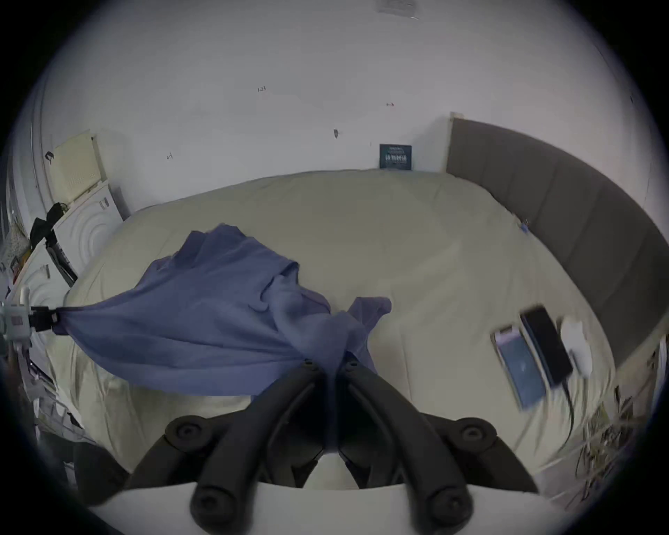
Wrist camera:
Taking depth into account, the spot at pixel (495,294) and the spot at pixel (162,237) are 37.7 inches apart.
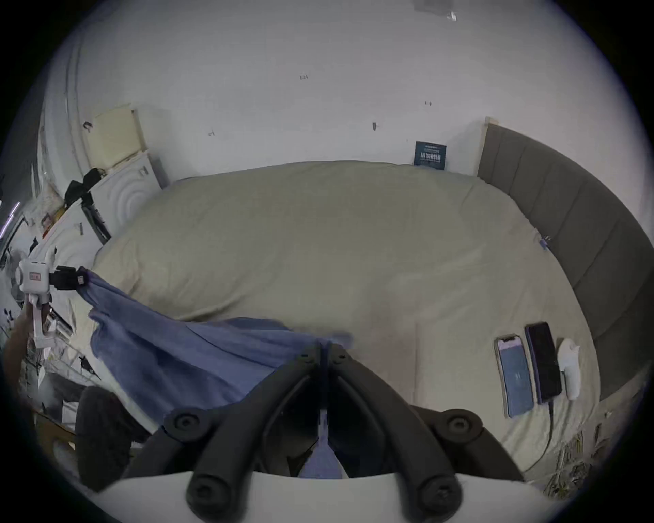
Taking depth into account, the spot at pixel (229,159) and the spot at pixel (374,221) are 42.4 inches apart.
